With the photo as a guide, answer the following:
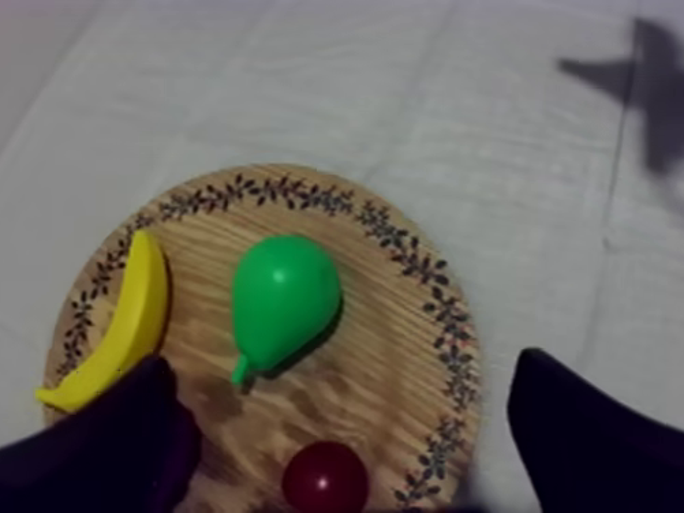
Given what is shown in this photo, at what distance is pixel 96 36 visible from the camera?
21.96 inches

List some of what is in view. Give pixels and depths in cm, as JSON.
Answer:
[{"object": "small red fruit", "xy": [326, 479], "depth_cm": 27.5}, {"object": "banana", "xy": [120, 328], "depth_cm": 34.6}, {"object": "pear", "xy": [283, 295], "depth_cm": 31.1}]

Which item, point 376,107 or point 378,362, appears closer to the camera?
point 378,362

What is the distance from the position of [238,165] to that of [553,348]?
28.4cm

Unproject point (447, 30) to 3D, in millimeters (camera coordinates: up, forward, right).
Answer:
(207, 447, 97)

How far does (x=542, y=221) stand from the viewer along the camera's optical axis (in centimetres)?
35.8

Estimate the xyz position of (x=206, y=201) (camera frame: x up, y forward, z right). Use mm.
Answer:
(44, 409, -107)

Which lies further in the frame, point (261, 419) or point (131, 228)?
point (131, 228)

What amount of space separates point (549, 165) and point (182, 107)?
1.088 ft

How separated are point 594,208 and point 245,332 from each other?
25.9 cm

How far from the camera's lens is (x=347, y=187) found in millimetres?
381

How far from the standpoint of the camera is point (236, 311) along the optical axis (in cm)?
31.9

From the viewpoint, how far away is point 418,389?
32.3 centimetres

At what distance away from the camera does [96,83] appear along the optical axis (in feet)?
1.700

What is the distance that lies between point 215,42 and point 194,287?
0.269m

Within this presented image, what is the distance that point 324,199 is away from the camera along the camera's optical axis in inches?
15.11

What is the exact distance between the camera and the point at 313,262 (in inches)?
12.61
